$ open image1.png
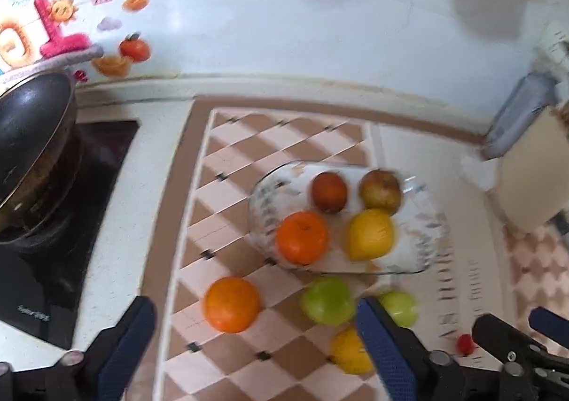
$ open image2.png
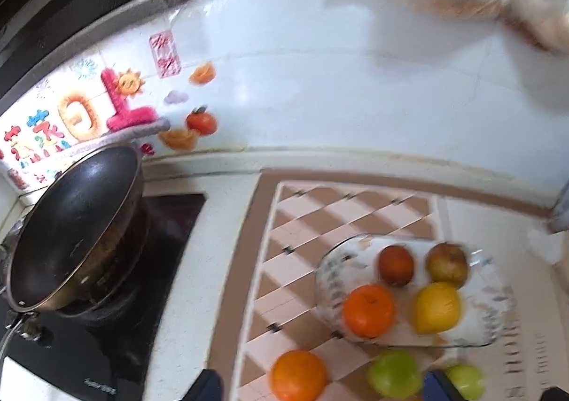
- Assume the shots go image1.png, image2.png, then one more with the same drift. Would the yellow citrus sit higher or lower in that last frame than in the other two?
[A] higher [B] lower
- B
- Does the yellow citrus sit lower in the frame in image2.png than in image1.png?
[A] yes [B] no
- A
